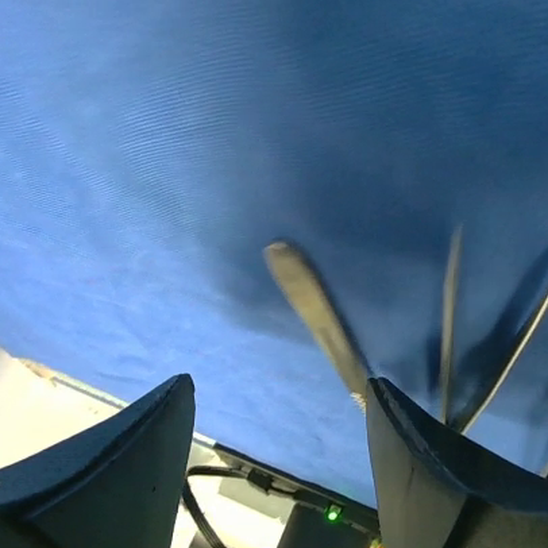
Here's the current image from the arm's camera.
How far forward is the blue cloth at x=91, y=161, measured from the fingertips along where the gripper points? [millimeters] 22 millimeters
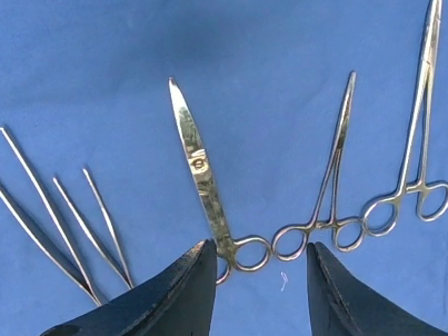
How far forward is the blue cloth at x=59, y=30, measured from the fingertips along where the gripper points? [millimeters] 82 millimeters
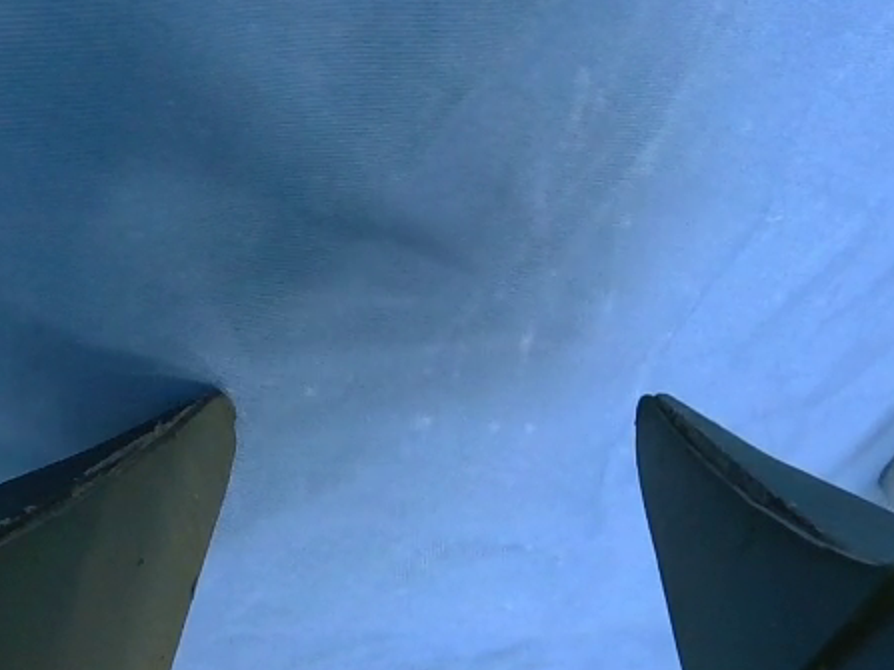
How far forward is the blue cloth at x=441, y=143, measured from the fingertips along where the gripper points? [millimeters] 21 millimeters
